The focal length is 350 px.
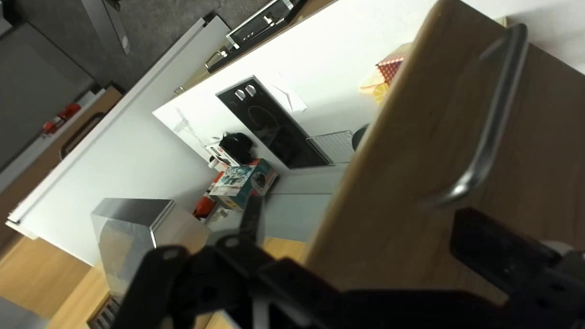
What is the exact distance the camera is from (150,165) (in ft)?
6.43

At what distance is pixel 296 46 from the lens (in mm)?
1057

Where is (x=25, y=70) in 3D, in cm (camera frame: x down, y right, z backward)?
(-106.4, -303.0, -394.3)

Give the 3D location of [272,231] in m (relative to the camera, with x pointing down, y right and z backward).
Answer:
(0.303, -0.090, -1.587)

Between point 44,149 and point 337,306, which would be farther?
point 44,149

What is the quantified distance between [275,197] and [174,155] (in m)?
0.70

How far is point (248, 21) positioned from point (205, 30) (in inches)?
37.09

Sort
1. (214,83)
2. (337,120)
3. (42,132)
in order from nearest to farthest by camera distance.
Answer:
(337,120) < (214,83) < (42,132)

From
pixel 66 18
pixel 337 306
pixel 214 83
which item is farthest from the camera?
pixel 66 18

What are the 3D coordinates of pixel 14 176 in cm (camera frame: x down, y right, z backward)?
(12.4, -286.3, -359.1)

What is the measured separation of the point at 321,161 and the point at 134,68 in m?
2.79

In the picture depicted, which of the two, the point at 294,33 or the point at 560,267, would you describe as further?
the point at 294,33

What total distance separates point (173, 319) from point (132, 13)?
10.530ft

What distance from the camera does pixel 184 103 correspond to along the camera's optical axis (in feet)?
5.58

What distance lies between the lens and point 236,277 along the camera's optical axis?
0.10 meters

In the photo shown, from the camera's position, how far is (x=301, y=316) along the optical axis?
3.13 inches

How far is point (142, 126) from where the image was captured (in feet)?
6.40

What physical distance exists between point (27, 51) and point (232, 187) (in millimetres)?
3789

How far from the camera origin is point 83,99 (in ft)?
13.78

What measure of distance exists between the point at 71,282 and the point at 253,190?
87.51 inches

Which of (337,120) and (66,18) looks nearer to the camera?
(337,120)

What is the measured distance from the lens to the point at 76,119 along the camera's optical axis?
12.466 ft

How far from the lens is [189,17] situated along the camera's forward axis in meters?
2.49
